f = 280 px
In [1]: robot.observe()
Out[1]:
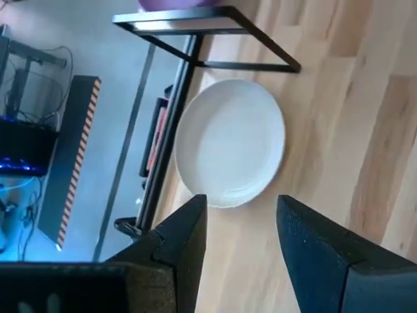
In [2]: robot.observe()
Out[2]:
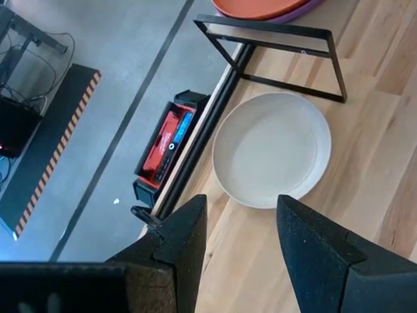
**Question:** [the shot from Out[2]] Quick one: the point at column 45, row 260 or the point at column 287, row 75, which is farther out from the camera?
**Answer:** the point at column 45, row 260

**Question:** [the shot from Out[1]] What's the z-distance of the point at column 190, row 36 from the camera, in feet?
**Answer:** 1.7 ft

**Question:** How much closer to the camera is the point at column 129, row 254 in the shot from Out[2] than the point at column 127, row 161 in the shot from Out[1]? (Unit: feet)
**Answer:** 6.5 ft

